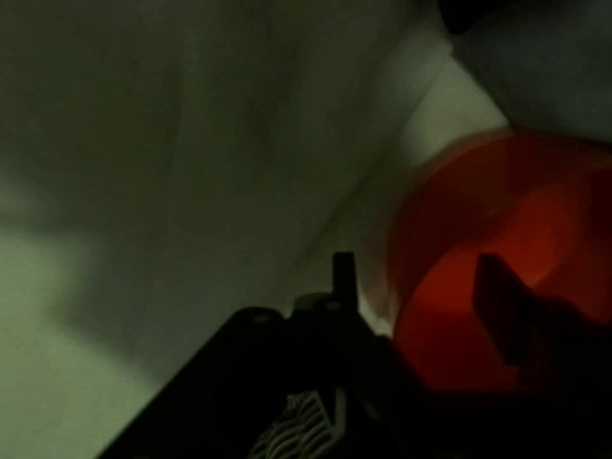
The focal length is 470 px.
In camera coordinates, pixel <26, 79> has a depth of 125 millimetres.
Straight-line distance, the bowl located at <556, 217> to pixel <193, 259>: 154 millimetres.
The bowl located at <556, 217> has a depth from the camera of 199 millimetres.
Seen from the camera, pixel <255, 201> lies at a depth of 168 millimetres.
